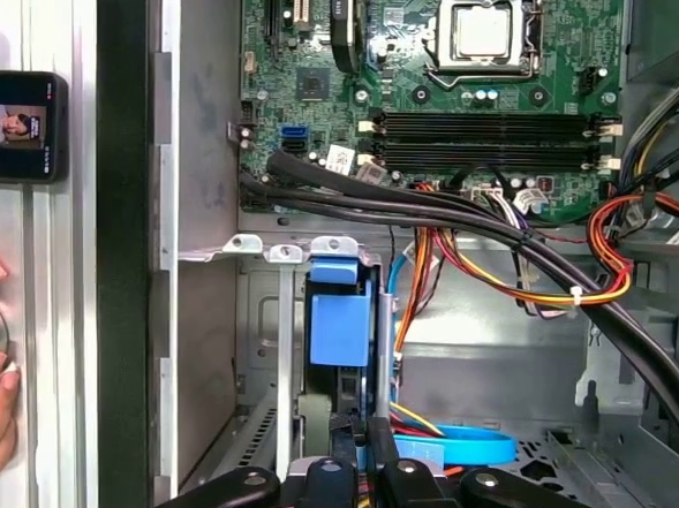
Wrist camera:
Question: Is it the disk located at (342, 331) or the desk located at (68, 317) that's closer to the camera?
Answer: the disk

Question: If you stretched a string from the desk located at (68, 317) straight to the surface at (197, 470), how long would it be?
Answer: about 7.4 inches

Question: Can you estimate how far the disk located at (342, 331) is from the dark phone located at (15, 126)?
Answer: about 12.3 inches

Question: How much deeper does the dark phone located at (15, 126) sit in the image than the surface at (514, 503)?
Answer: about 9.0 inches

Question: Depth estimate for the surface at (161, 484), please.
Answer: about 6.6 inches

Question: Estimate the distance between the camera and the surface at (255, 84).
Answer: about 12.1 inches

